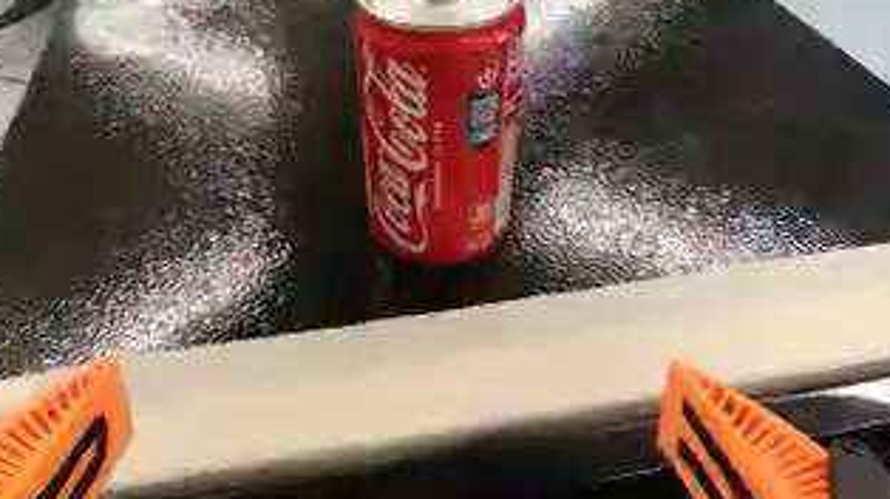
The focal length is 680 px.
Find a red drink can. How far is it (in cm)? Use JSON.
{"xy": [437, 114], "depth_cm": 22.3}
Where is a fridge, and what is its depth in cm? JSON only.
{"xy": [123, 168], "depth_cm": 33.4}
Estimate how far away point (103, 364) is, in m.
0.17
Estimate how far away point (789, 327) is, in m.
0.25
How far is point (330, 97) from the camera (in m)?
0.38
